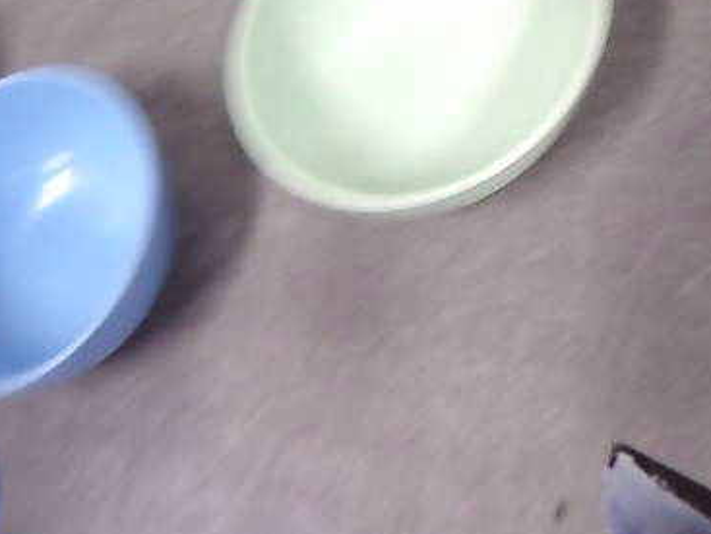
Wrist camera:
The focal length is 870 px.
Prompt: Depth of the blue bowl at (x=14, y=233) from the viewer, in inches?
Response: About 15.8 inches.

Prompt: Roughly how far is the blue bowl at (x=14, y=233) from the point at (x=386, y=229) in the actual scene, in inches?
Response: About 7.0 inches.

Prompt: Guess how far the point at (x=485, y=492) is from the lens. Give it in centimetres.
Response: About 31.0 centimetres.

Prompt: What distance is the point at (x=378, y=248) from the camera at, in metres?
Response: About 0.355 metres.

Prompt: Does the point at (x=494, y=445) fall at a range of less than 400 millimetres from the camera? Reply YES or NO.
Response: YES.

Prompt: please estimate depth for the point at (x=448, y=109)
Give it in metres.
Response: About 0.364 metres.

